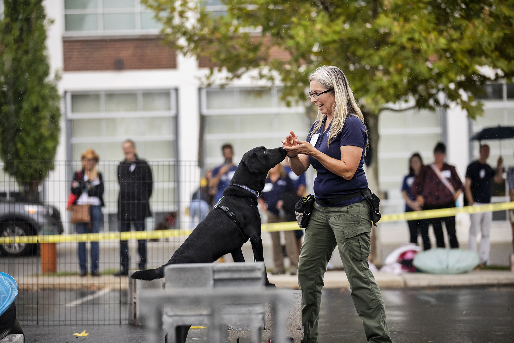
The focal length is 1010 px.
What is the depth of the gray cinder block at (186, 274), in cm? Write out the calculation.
Edge pixels: (164, 276), (213, 275)
True size: about 25.7 cm
Apparent size = sqrt((213 - 164)^2 + (276 - 275)^2) = 49 px
Distance from the camera = focal length * true size / apparent size = 1010 * 25.7 / 49 = 529.7 cm
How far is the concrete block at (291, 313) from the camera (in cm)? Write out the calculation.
Edge pixels: (287, 289), (287, 330)
True size: about 30.3 cm
Apparent size = 330 - 289 = 41 px
Distance from the camera = focal length * true size / apparent size = 1010 * 30.3 / 41 = 746.4 cm
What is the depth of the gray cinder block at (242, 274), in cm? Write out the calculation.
Edge pixels: (212, 275), (265, 274)
True size: about 28.0 cm
Apparent size = sqrt((265 - 212)^2 + (275 - 274)^2) = 53 px
Distance from the camera = focal length * true size / apparent size = 1010 * 28.0 / 53 = 533.6 cm
